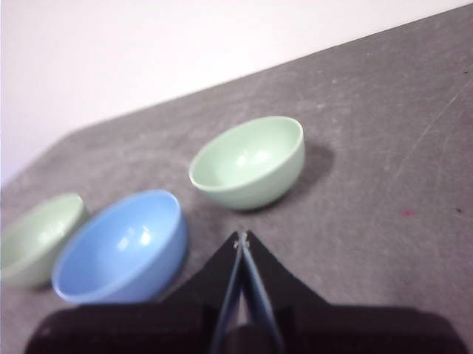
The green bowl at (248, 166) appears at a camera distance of 433 mm.
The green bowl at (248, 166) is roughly 117 mm across.
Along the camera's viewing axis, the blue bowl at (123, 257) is 380 mm out.
